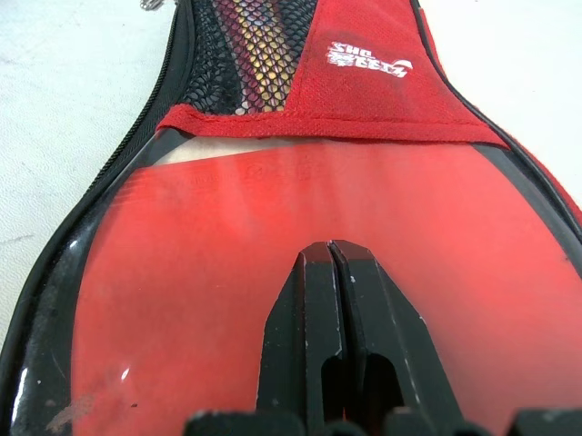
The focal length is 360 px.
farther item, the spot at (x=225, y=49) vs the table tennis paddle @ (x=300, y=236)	the spot at (x=225, y=49)
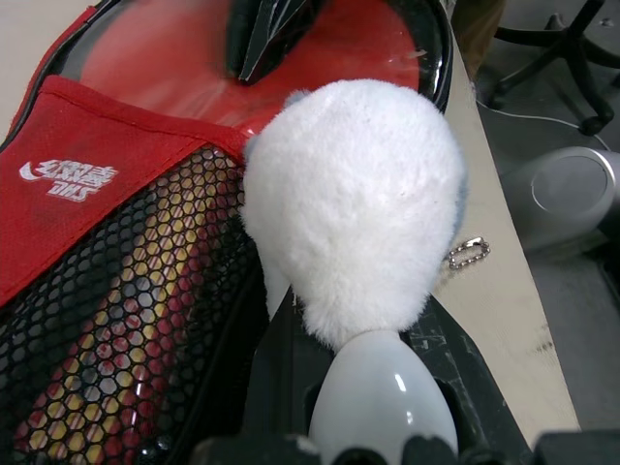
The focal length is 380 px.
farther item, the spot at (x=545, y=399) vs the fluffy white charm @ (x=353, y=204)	the spot at (x=545, y=399)
